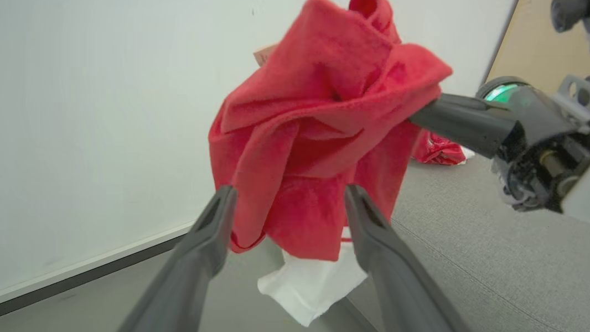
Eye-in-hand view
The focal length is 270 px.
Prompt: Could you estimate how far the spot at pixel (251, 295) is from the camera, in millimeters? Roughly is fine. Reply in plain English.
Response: The camera is separated from the spot at pixel (251, 295) by 670 millimetres.

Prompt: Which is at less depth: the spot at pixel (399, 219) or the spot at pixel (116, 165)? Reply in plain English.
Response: Between the spot at pixel (399, 219) and the spot at pixel (116, 165), the lens is nearest to the spot at pixel (399, 219).

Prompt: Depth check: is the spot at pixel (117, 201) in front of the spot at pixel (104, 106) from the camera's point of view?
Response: no

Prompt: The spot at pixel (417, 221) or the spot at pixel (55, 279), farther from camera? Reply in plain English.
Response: Between the spot at pixel (417, 221) and the spot at pixel (55, 279), the greater distance from the camera belongs to the spot at pixel (55, 279).

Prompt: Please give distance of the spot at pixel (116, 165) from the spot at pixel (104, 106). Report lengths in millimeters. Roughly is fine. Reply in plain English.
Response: As the crow flies, the spot at pixel (116, 165) to the spot at pixel (104, 106) is 133 millimetres.

